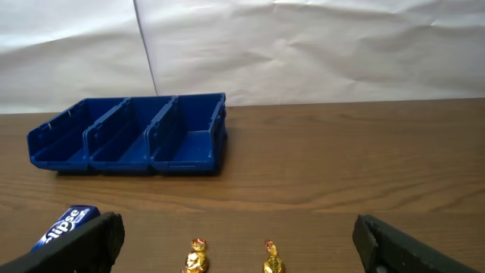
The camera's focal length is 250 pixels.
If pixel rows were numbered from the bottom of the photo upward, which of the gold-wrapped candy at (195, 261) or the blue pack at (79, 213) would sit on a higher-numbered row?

The blue pack.

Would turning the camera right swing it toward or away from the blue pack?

Away from.

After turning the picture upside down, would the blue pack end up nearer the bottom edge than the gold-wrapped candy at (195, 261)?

Yes.

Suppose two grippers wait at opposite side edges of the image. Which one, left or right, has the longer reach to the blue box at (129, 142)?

Right.

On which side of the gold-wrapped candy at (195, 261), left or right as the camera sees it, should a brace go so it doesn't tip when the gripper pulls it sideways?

Right.

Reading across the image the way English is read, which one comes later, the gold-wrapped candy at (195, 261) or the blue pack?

The gold-wrapped candy.

